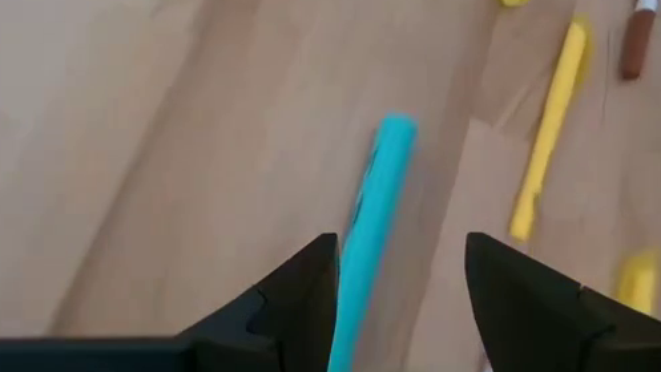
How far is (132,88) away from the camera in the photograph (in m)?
0.194

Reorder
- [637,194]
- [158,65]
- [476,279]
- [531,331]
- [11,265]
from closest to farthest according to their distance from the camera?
1. [531,331]
2. [476,279]
3. [11,265]
4. [158,65]
5. [637,194]

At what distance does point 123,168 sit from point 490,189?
16.7 cm

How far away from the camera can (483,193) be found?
208 mm

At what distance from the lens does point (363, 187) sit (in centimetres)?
19.2

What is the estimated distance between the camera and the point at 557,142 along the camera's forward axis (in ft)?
0.721

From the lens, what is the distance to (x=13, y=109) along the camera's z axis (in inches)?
7.29

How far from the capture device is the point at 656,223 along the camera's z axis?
0.719 feet

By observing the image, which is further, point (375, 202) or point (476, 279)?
point (375, 202)

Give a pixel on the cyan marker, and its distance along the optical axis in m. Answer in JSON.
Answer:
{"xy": [370, 243], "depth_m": 0.183}

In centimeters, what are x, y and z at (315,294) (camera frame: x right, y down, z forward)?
(-0.2, 2.0, 7.9)

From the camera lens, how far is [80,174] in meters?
0.184

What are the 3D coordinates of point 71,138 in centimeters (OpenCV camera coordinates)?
(-10.7, -2.0, 18.6)

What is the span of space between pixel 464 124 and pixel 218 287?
0.457ft

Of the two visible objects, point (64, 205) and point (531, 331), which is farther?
point (64, 205)

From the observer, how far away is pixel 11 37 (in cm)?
19.1

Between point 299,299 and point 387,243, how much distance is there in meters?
0.128

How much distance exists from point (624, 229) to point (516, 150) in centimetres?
7.3
